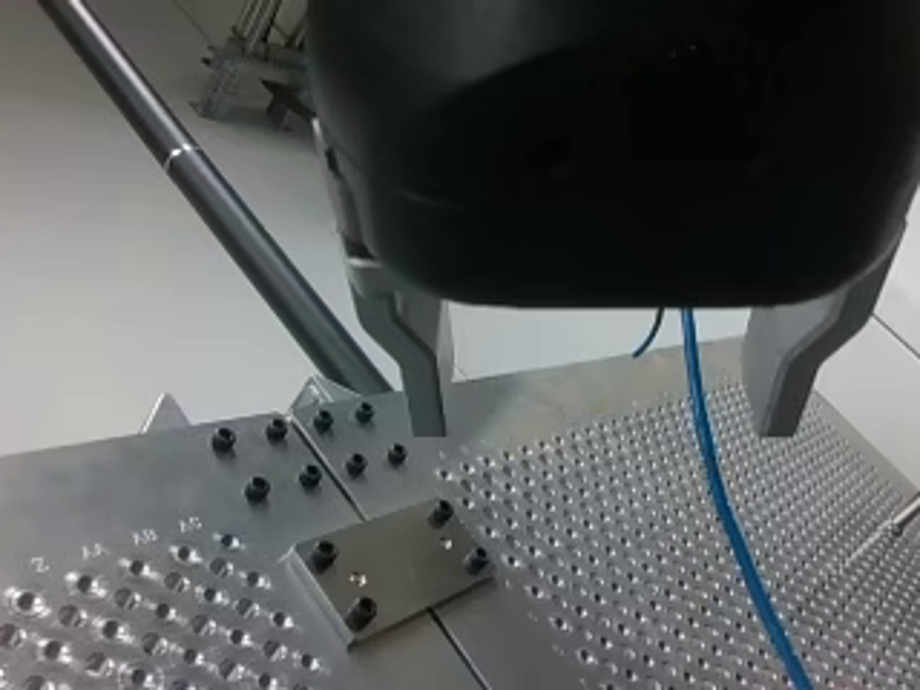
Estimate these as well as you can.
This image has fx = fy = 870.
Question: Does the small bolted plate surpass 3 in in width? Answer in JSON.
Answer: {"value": false}

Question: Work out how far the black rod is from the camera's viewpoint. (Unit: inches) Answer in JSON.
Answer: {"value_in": 21.6}

